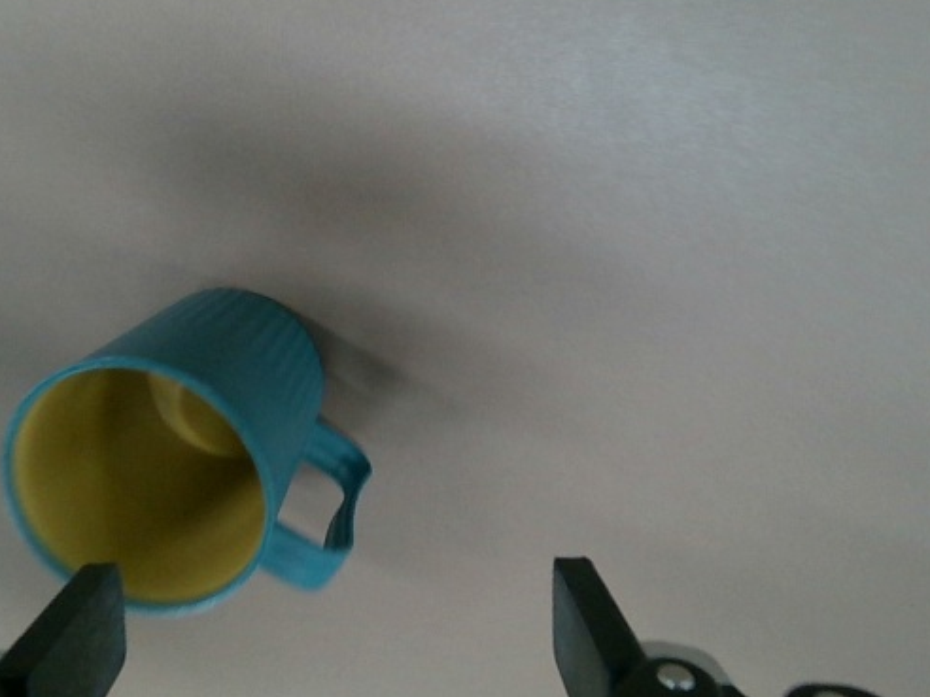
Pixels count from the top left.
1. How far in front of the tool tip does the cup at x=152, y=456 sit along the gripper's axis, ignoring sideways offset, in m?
Around 0.123 m
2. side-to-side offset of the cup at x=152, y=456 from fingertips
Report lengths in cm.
Left: 8.0 cm
